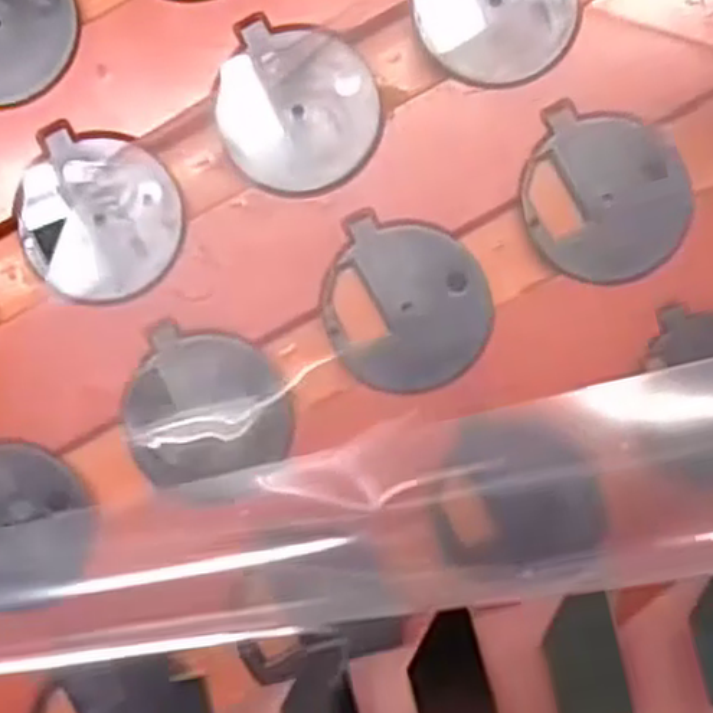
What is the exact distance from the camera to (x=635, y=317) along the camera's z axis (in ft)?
0.584

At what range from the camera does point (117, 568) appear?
17.8 centimetres

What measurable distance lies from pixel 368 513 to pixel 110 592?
48mm

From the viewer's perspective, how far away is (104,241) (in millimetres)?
176

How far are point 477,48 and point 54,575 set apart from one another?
12.0cm

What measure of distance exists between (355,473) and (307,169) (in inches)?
2.16

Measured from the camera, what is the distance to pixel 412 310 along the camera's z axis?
178 millimetres

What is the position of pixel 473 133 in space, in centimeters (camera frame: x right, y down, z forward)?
(2.1, -4.0, 17.8)

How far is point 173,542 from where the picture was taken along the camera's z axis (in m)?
0.180

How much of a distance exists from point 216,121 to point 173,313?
3.5 cm

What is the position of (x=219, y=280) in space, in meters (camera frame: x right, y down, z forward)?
(-0.024, -0.014, 0.177)

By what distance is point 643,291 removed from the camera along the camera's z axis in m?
0.178

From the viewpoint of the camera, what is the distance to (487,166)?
0.584 feet

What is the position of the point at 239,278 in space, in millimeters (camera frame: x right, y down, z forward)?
(-21, -14, 177)

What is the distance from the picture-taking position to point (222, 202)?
0.580ft

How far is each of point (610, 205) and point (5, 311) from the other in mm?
110

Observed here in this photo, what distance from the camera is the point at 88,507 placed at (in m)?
0.179
